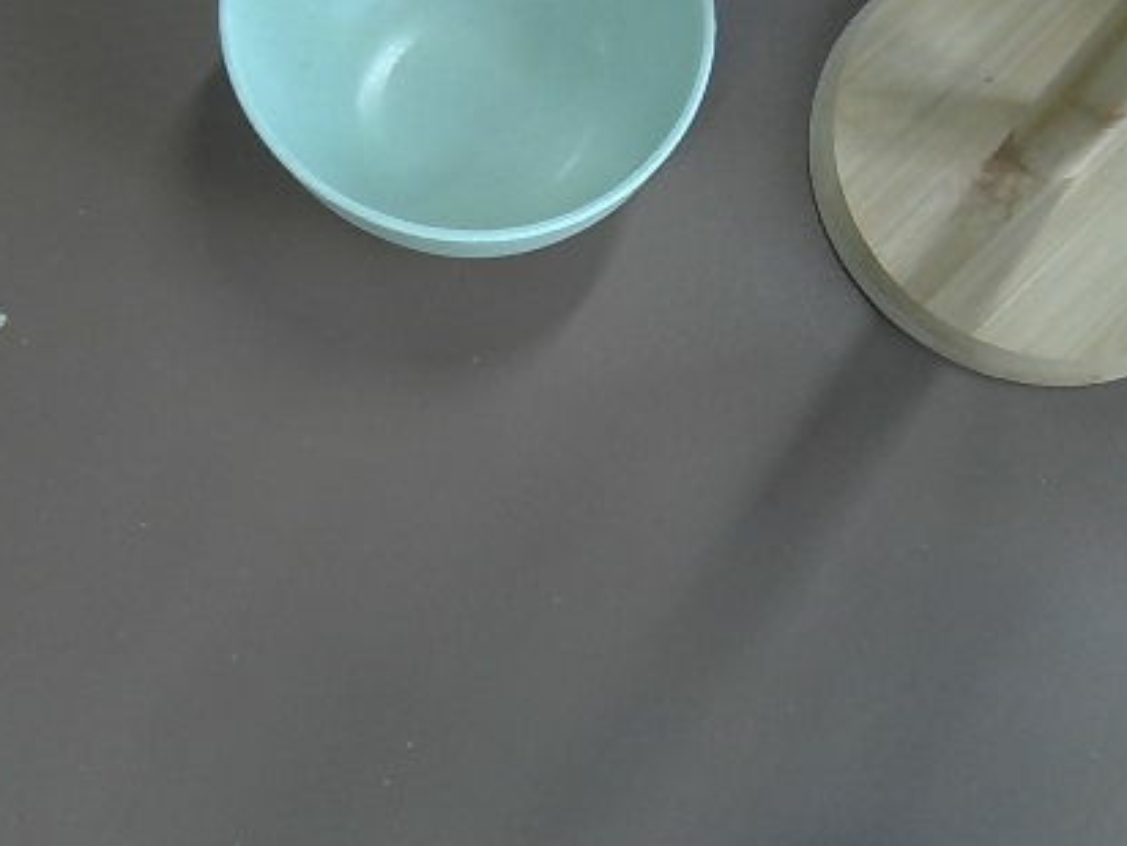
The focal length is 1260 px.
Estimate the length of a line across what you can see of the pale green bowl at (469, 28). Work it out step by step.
Physical size ≈ 13.1 cm
Edges: (222, 49), (712, 49)
Apparent size = 712 - 222 = 490 px
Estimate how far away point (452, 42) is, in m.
0.393
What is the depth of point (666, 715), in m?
0.364
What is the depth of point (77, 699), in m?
0.353
